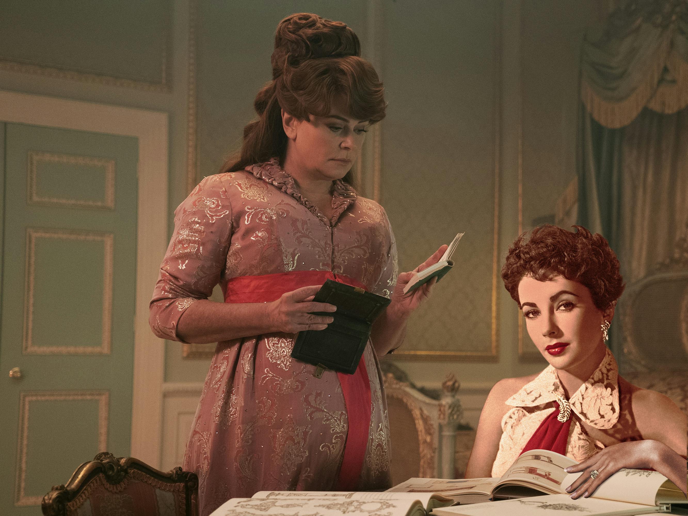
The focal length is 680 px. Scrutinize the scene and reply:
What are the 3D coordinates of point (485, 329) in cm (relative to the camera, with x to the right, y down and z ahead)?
(106, 53, 507)

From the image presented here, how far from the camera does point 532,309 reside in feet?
4.54

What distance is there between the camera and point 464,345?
4.98 m

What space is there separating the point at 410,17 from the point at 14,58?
2732mm

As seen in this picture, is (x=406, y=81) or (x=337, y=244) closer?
(x=337, y=244)

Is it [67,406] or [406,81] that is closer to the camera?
[67,406]

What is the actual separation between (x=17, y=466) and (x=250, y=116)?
254 centimetres

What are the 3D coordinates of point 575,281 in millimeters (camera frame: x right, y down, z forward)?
(457, 47, 1335)

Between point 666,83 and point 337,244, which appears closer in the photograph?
point 337,244

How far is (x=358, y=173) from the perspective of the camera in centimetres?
478

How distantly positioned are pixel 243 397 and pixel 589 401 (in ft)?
2.15

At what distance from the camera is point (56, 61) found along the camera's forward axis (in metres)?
4.11

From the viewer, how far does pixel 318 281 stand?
131 centimetres

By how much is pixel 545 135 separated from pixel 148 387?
3.49m

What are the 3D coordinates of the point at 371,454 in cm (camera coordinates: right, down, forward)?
(5, 37, 127)

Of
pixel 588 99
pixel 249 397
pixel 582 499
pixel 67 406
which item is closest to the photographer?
pixel 582 499

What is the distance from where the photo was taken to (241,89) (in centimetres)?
451

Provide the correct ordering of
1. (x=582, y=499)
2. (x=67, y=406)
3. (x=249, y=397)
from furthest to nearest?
(x=67, y=406) → (x=249, y=397) → (x=582, y=499)

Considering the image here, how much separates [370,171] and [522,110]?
1.38 m

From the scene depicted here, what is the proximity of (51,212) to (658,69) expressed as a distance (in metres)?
3.74

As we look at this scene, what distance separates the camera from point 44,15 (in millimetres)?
4125

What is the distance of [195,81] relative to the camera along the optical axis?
440 cm

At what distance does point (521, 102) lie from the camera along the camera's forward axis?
17.3 ft
